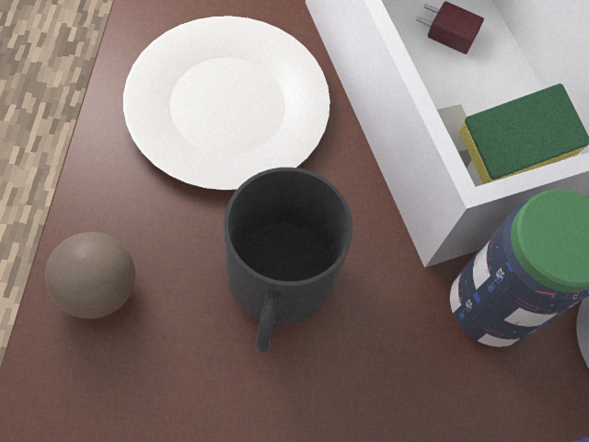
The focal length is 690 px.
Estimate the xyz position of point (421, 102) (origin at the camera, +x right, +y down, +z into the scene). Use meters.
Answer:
(0.094, -0.088, 0.511)

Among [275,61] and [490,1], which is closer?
[275,61]

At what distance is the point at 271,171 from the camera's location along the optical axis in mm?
502

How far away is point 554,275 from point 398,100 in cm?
18.7

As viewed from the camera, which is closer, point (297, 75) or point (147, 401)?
point (147, 401)

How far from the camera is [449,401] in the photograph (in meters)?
0.543

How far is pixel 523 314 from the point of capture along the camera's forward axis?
1.575 ft

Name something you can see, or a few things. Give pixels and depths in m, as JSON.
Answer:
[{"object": "plug", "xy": [453, 26], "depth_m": 0.663}, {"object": "sponge", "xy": [524, 133], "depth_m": 0.556}, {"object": "ball", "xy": [89, 275], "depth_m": 0.497}, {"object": "mug", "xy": [284, 245], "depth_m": 0.582}]

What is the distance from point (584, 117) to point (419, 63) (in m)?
0.161

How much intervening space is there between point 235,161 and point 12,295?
75.8cm

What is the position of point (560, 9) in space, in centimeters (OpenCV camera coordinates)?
(23.7, -18.8, 61.1)

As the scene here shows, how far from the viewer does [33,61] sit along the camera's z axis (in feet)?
4.578

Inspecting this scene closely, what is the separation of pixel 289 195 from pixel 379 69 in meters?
0.127

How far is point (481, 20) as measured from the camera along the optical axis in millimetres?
668

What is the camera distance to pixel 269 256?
577 millimetres

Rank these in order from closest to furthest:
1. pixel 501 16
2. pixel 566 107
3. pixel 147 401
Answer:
pixel 147 401 < pixel 566 107 < pixel 501 16

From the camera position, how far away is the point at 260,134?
2.048 feet

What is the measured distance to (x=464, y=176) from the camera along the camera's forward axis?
48.8 cm
